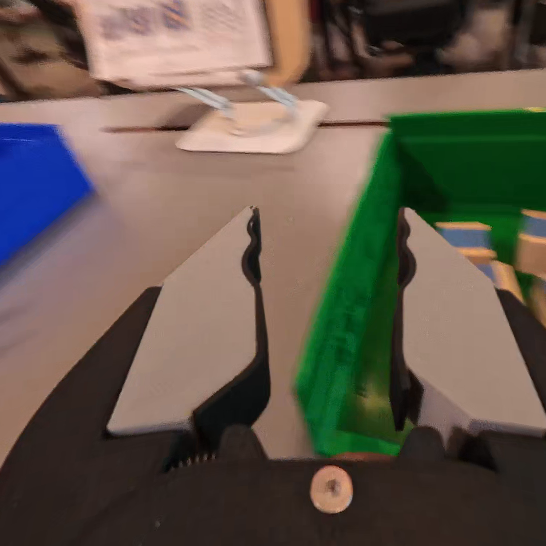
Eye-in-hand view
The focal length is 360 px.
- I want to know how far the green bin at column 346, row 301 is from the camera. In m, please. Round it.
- Roughly 0.24 m from the viewpoint.
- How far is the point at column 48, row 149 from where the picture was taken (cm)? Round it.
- It's 53 cm away.
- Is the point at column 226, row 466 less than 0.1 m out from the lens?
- Yes.
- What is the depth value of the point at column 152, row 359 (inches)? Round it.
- Looks like 3 in.
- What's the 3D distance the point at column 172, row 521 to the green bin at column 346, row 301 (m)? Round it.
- I'd say 0.19 m.
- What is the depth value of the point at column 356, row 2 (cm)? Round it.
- Roughly 168 cm.
